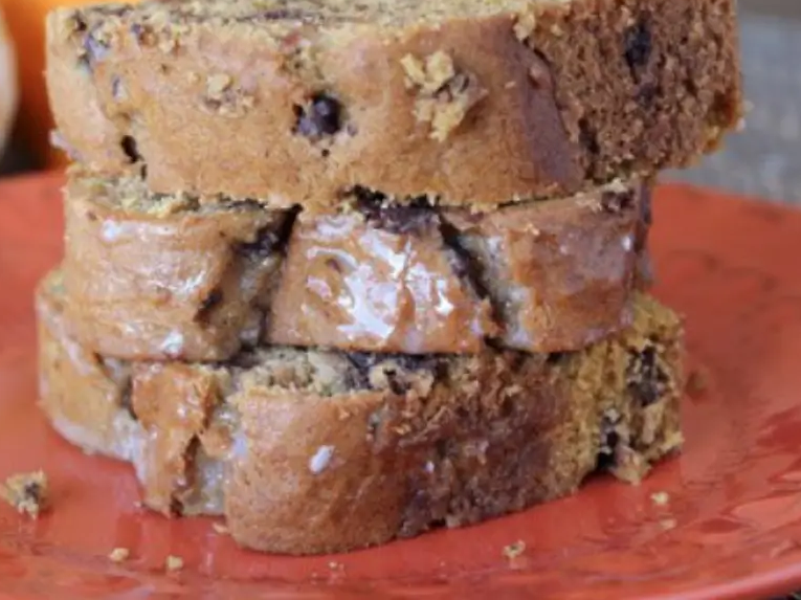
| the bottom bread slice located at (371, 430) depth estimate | 12.7 inches |
